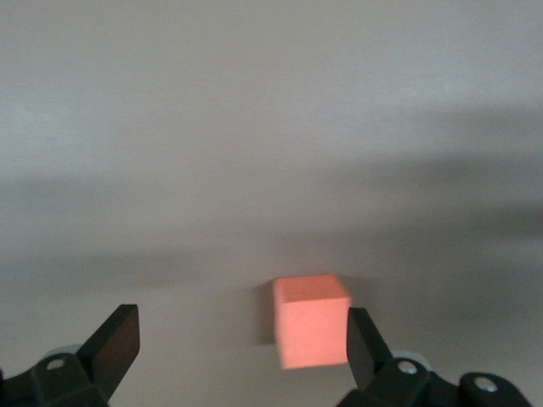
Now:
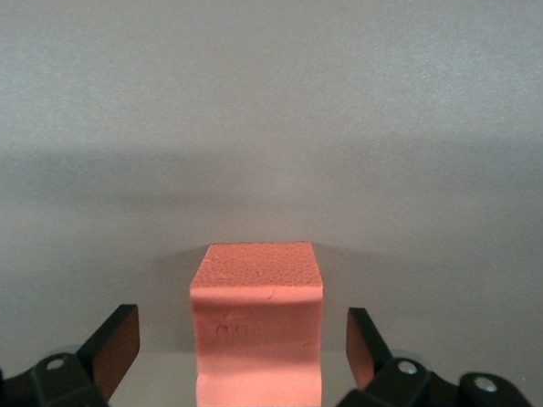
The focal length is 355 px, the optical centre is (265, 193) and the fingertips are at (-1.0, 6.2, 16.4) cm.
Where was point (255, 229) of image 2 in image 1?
[295, 264]
